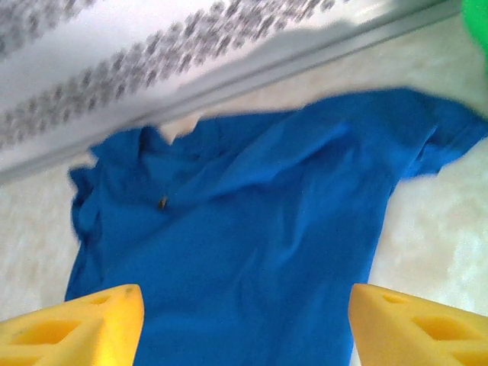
In gripper coordinates, how is the green basket at (476, 19) offset from the fingertips? A rough figure will do. Reply in plain English.
Answer: Estimate: 177mm to the right, 88mm up and 189mm forward.
Can you tell how far the blue cloth at (258, 245) is from the camera? A rough figure will do. Reply in plain English.
Answer: 333mm from the camera.
lateral delta fingertips to the blue cloth at (258, 245)
A rough figure will do. Reply in plain English.
Answer: 16mm to the right, approximately.
